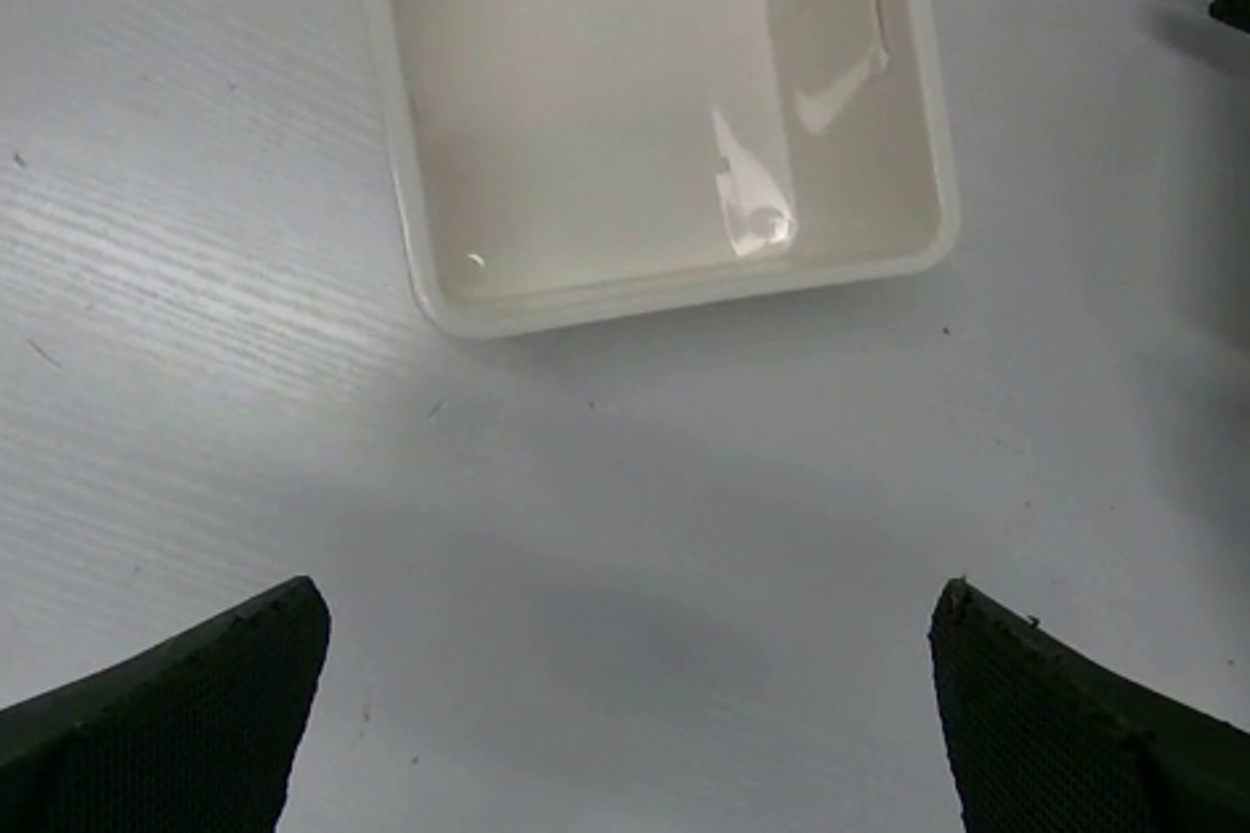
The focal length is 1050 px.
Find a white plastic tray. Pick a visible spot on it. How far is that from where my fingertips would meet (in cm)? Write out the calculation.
Where the fingertips would meet: pixel (621, 595), depth: about 14.9 cm
White plastic tray: pixel (654, 43), depth: about 34.1 cm
Ahead = object depth - fingertip depth = 34.1 - 14.9 = 19.2 cm
Right of the fingertips: about 0.3 cm
Down from the fingertips: about -15.9 cm
Total distance = sqrt(ahead^2 + right^2 + down^2) = sqrt(19.2^2 + 0.3^2 + (-15.9)^2) = 24.9 cm
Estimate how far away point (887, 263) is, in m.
0.267
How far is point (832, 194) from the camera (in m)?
0.339
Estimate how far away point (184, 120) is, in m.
0.312
